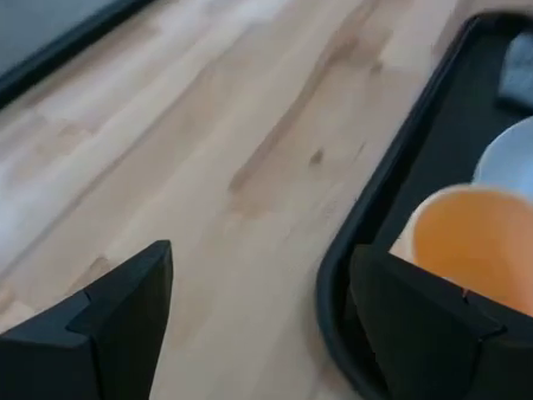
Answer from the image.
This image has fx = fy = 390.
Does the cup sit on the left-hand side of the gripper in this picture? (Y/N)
N.
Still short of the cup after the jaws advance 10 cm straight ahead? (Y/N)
N.
